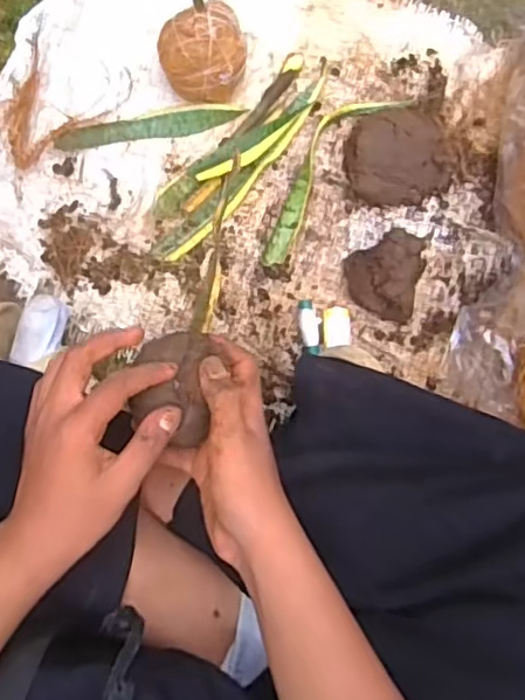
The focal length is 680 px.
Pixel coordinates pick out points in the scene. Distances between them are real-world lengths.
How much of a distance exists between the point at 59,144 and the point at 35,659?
477 mm

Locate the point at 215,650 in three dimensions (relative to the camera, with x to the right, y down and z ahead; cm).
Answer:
(-3.8, 21.6, 56.1)

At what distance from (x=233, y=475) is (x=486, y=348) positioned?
1.145 ft

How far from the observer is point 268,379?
70.7cm

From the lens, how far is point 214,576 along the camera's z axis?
1.895 feet

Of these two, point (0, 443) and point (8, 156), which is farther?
point (8, 156)

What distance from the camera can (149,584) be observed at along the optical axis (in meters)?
0.551

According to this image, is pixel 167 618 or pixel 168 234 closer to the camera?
pixel 167 618

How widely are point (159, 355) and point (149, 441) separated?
62mm

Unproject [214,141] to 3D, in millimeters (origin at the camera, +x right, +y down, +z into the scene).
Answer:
(-52, -229, 723)

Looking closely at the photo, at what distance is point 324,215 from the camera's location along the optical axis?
0.730 m

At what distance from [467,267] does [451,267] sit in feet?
0.053

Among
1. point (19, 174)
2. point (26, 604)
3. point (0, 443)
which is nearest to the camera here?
point (26, 604)

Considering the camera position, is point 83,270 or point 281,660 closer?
point 281,660

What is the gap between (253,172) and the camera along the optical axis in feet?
2.368

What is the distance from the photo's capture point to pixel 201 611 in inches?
22.19

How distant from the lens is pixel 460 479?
1.762 feet

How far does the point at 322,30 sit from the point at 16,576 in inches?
24.99

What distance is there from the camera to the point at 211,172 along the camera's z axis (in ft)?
2.357

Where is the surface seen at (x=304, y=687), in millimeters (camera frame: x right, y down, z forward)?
(20, 182, 431)

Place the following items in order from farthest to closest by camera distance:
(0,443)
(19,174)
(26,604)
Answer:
(19,174) → (0,443) → (26,604)

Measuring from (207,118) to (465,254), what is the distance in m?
0.312

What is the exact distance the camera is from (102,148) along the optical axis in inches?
28.00
